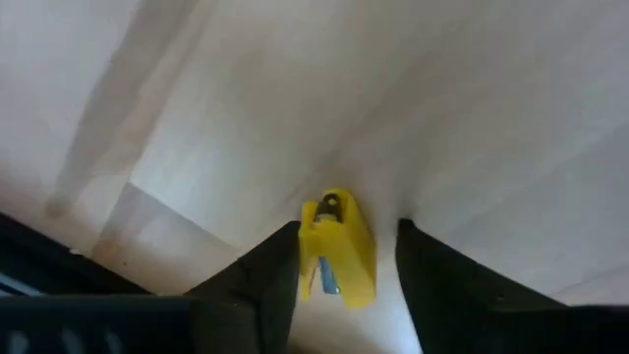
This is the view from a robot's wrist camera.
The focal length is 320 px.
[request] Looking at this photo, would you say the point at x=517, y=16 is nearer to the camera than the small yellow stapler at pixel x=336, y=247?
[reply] yes
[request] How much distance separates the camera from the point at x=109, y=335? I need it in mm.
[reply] 37 millimeters
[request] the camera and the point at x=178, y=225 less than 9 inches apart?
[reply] yes
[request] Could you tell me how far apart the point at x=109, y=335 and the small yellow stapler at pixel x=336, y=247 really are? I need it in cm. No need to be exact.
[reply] 6 centimeters
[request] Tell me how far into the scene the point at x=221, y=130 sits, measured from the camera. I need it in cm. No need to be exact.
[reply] 9 centimeters
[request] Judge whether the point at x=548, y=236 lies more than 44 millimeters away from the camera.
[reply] yes
